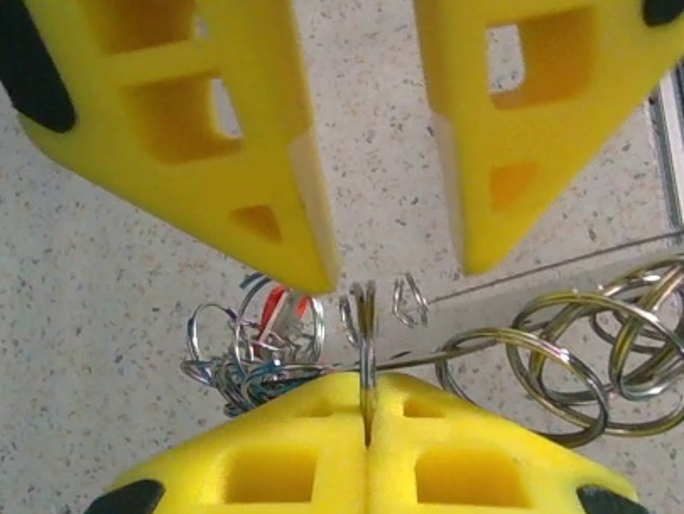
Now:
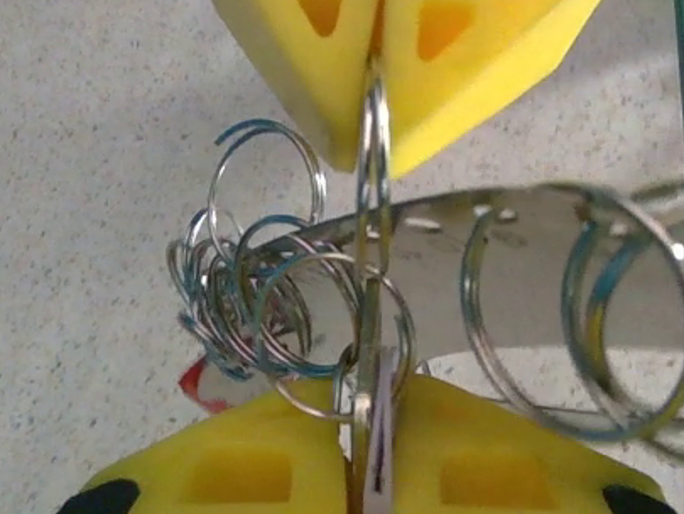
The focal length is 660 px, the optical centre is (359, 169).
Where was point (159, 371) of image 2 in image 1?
[125, 268]
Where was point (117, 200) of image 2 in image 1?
hidden
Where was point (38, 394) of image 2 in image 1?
[12, 317]
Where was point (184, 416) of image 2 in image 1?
[167, 303]
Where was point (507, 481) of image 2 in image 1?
on the gripper
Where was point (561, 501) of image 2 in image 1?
on the gripper
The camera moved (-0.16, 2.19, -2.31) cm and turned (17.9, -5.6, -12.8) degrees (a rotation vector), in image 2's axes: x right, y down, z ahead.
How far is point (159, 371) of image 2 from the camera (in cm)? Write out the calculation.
In image 1: (125, 268)
Lens distortion: small
Without the rotation = (125, 268) rotated by (-17.9, 5.6, 12.8) degrees = (138, 435)
Shift in y = 435 - 371 = 64 px
Pixels from centre = 435 - 169 = 266 px
Depth = (focal length × move down - pixels from centre × move ahead) / shift = (660 × 2.19 - 266 × (-2.31)) / 64 = (1445.4 - (-614.46)) / 64 = 2059.86 / 64 = 32.2 cm
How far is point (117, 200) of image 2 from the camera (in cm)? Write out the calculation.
In image 1: hidden, so can't triangulate
Depth ≈ 39.6 cm
